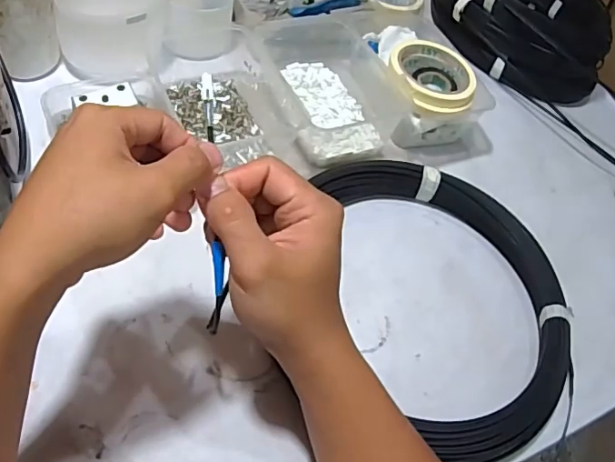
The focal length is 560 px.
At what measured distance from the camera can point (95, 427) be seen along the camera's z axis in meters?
0.365

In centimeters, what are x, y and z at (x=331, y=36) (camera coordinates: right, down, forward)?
(3.5, -22.7, 63.1)

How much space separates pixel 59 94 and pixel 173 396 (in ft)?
1.070

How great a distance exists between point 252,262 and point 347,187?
258 millimetres

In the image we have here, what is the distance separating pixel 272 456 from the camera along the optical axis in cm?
38.1

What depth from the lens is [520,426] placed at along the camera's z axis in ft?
1.379

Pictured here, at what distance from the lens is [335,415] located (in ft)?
1.059

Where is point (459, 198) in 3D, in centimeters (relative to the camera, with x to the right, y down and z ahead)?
(15.5, -3.4, 55.5)

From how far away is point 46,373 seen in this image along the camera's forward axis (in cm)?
37.9

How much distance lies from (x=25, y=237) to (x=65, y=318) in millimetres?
208

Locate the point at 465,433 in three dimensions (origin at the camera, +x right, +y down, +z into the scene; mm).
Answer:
(125, 148, 394)

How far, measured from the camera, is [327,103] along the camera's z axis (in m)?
0.608

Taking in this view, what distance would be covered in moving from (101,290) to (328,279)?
21.1 centimetres

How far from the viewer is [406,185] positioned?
0.555 m

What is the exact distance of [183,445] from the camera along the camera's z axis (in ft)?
1.222

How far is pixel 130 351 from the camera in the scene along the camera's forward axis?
1.341 ft

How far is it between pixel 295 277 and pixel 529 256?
1.035ft
